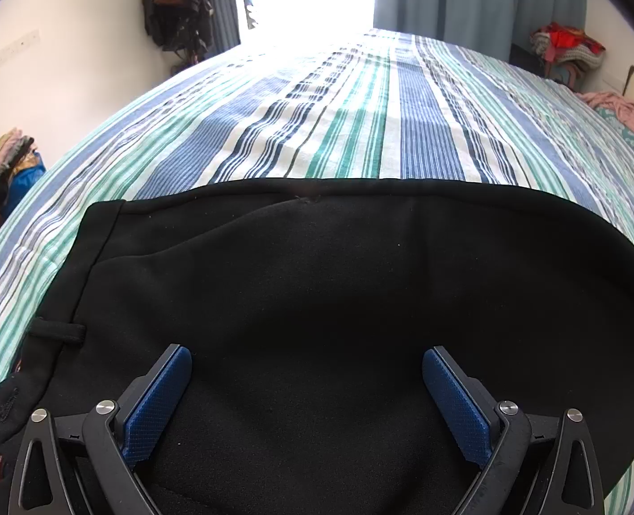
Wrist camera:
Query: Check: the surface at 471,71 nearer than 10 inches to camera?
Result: No.
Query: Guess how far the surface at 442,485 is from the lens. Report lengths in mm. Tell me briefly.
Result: The distance from the camera to the surface at 442,485 is 66 millimetres.
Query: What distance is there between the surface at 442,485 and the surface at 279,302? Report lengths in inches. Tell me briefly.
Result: distance from the surface at 442,485 to the surface at 279,302 is roughly 3.9 inches
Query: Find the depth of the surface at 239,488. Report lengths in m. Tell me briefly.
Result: The estimated depth of the surface at 239,488 from the camera is 0.068 metres.
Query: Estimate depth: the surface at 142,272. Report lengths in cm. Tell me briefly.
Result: The distance from the camera to the surface at 142,272 is 12.4 centimetres.
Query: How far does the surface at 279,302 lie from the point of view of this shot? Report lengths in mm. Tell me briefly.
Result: The surface at 279,302 has a depth from the camera of 112 millimetres.
